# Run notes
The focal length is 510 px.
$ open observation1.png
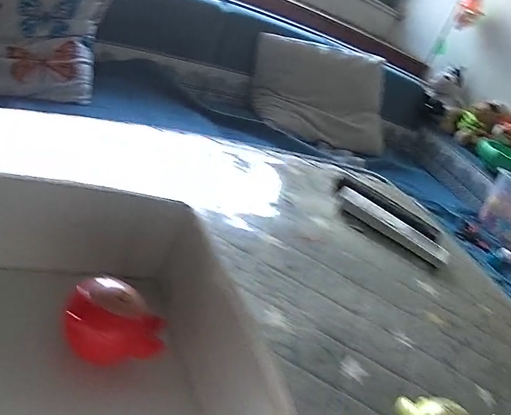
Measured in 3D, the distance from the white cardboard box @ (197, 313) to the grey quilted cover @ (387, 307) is 24.1 centimetres.
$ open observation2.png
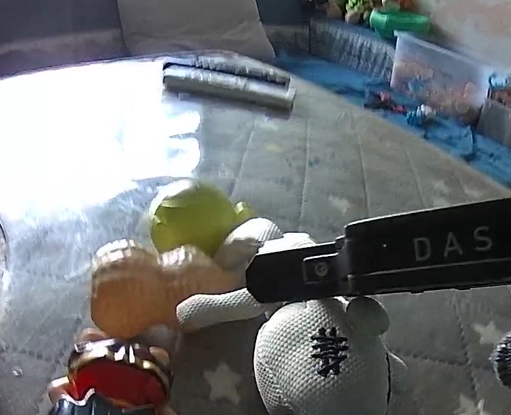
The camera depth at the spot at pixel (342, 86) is 196.3 centimetres.
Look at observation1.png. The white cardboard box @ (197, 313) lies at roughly 31.7 centimetres from the camera.
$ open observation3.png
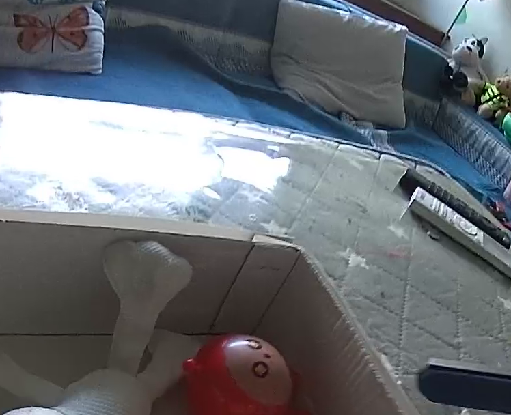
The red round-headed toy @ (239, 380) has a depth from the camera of 20.7 centimetres.
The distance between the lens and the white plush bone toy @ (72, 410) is 17.2 centimetres.
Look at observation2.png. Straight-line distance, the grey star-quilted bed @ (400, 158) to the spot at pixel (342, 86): 151.1 centimetres.
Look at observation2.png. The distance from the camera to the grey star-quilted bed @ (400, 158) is 52.6 centimetres.
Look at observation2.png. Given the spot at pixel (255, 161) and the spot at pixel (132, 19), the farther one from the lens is the spot at pixel (132, 19).
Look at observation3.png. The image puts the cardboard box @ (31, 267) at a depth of 21.7 centimetres.
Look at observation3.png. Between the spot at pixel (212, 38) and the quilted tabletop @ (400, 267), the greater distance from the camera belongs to the spot at pixel (212, 38).
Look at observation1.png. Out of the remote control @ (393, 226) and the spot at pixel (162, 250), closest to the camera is the spot at pixel (162, 250).
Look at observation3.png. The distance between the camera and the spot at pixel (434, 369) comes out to 17.6 centimetres.
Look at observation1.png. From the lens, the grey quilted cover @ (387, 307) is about 48.7 centimetres away.
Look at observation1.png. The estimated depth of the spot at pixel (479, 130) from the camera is 232.8 centimetres.
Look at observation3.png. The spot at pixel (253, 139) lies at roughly 55.0 centimetres from the camera.
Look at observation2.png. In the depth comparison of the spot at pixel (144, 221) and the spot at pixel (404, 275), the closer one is the spot at pixel (404, 275).
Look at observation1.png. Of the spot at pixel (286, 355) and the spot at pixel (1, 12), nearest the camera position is the spot at pixel (286, 355).
